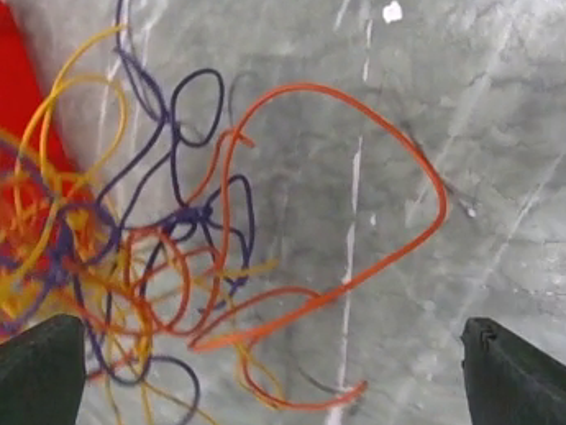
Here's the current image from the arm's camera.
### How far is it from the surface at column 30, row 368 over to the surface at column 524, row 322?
12.3 centimetres

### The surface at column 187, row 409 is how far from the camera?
32.7 centimetres

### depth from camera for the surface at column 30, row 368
11.7 centimetres

